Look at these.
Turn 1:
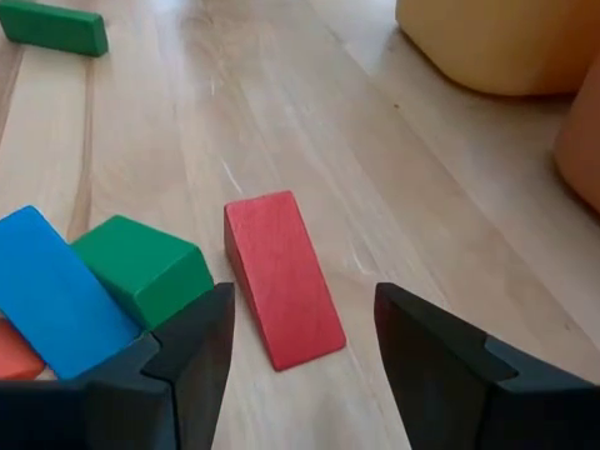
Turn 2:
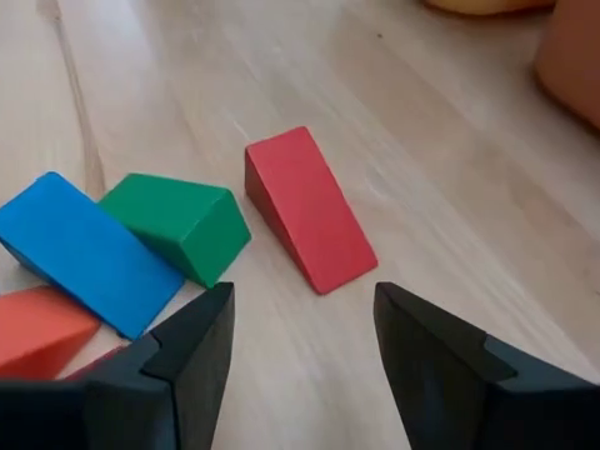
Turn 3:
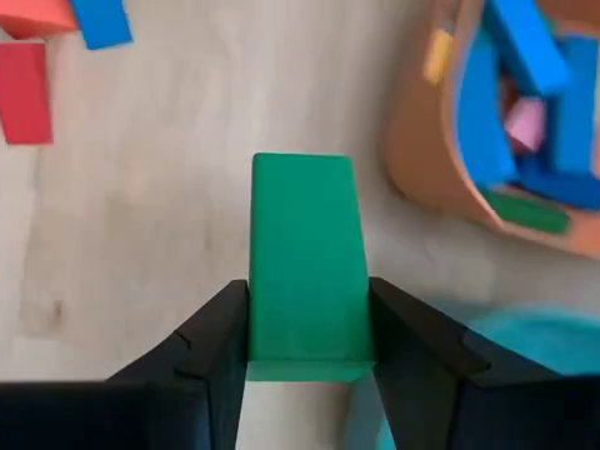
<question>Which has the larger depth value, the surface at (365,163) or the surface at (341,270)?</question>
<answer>The surface at (365,163)</answer>
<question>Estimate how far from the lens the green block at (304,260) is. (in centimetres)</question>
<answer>Roughly 10.3 cm</answer>
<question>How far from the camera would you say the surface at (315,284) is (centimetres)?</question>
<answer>Roughly 10.0 cm</answer>
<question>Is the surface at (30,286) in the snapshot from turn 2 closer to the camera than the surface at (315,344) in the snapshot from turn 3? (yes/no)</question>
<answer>No</answer>
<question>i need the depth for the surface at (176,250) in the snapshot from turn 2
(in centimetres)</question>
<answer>Roughly 13.9 cm</answer>
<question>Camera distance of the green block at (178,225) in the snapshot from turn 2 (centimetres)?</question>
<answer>Roughly 14.0 cm</answer>
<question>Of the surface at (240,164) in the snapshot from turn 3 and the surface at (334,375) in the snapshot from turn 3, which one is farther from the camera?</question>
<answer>The surface at (240,164) in the snapshot from turn 3</answer>
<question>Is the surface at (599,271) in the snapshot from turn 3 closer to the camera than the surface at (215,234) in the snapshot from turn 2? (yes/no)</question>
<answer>No</answer>
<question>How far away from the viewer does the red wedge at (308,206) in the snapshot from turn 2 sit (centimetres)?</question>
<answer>Roughly 16.0 cm</answer>
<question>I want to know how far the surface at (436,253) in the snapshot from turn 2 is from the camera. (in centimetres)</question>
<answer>Roughly 17.0 cm</answer>
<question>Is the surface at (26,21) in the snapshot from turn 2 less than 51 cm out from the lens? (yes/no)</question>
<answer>Yes</answer>
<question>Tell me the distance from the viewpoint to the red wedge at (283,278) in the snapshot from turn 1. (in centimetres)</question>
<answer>Roughly 15.2 cm</answer>
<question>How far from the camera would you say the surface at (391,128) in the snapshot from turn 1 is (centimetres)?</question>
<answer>Roughly 25.3 cm</answer>
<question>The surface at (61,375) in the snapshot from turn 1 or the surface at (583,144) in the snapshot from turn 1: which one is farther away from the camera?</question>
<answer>The surface at (583,144) in the snapshot from turn 1</answer>
